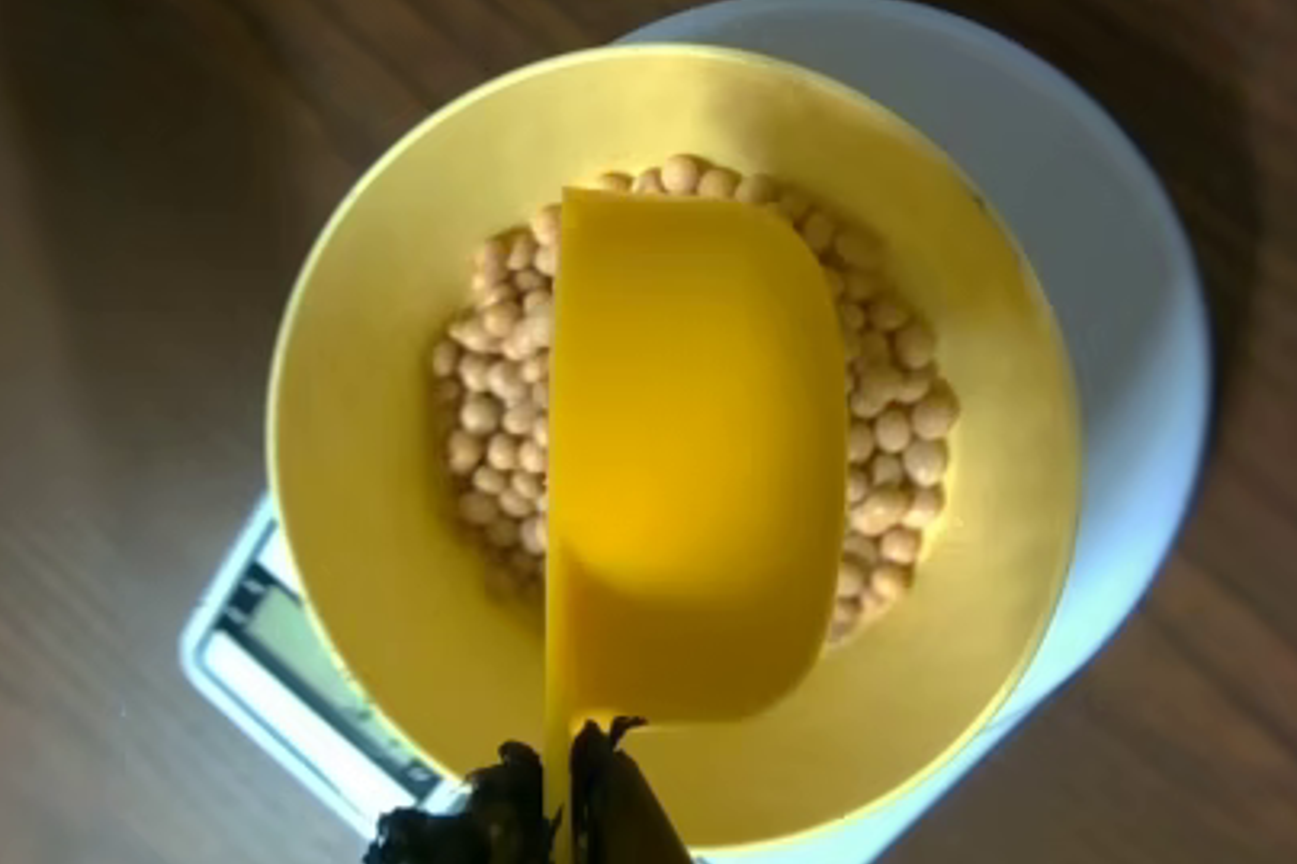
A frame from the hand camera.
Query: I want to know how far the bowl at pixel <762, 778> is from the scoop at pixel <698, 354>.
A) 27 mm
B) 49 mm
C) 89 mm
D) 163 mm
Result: C
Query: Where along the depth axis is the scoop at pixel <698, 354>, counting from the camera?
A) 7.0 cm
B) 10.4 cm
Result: B
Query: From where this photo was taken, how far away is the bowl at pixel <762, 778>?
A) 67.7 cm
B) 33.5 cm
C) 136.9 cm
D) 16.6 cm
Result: D
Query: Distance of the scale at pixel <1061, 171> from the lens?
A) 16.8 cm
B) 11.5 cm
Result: A
